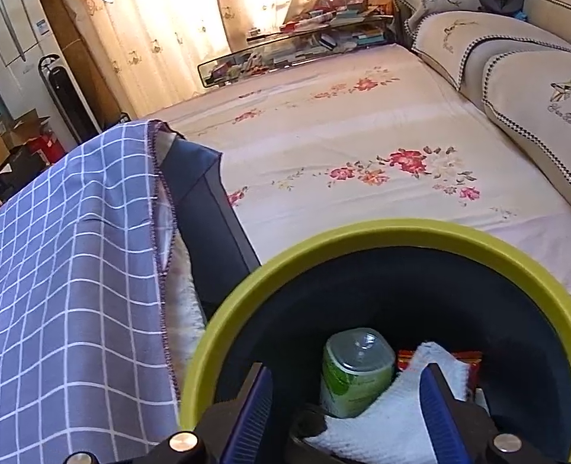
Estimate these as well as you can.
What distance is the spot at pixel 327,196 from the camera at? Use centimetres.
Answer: 105.8 cm
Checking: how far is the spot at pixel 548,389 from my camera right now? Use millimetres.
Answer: 156 mm
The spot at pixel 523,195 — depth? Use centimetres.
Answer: 83.4 cm
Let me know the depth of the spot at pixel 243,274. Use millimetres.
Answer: 543 mm
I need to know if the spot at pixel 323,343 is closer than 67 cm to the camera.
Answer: yes
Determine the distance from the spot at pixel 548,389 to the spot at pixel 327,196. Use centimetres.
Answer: 92.3 cm
